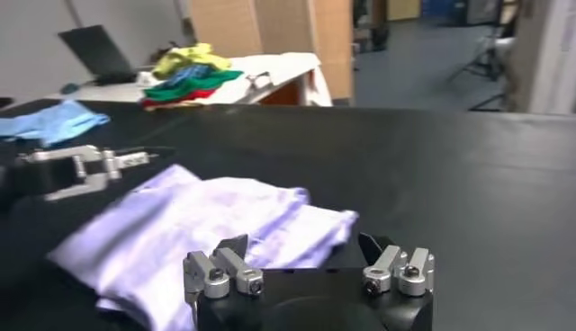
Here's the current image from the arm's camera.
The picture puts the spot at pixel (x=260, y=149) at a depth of 51.4 cm.
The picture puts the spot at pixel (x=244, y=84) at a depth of 93.8 cm.
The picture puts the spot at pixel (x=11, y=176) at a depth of 21.6 cm.
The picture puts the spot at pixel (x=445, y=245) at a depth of 27.2 cm.
